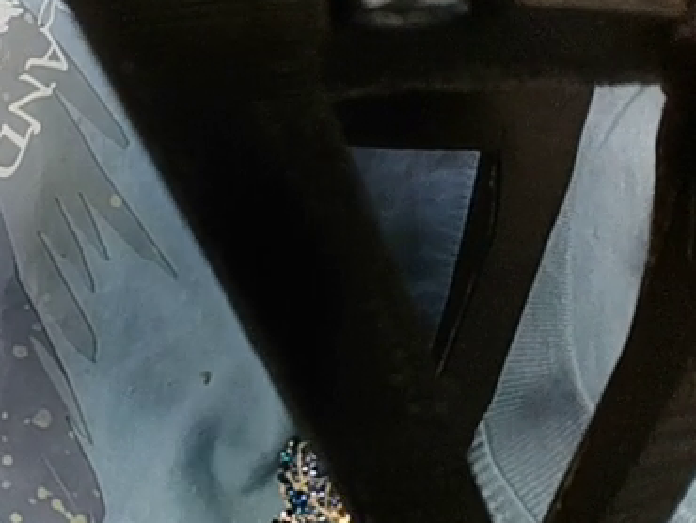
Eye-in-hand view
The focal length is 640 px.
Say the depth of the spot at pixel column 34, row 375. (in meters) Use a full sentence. From the lens, the spot at pixel column 34, row 375 is about 0.12 meters away.
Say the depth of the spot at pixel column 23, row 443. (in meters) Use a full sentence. From the lens, the spot at pixel column 23, row 443 is about 0.11 meters away.
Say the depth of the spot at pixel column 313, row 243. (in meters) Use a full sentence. From the lens, the spot at pixel column 313, row 243 is about 0.04 meters away.
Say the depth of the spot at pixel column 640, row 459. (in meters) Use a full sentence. From the lens, the spot at pixel column 640, row 459 is about 0.05 meters away.
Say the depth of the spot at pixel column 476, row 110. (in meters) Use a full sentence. From the lens, the spot at pixel column 476, row 110 is about 0.09 meters away.
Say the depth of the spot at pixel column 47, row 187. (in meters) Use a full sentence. From the lens, the spot at pixel column 47, row 187 is about 0.14 meters away.
